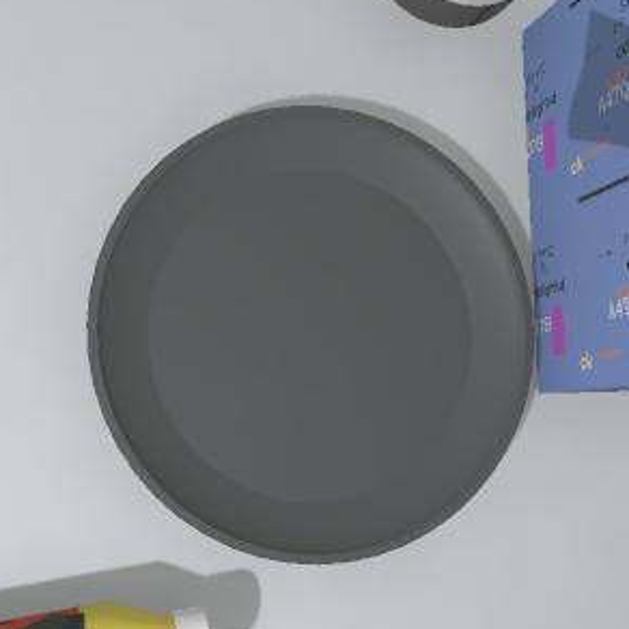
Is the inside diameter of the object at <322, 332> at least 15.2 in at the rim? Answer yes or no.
no
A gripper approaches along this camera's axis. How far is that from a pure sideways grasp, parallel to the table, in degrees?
75°
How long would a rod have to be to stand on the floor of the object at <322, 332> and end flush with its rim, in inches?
0.5 in
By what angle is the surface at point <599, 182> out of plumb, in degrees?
0°
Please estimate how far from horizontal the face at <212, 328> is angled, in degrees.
0°
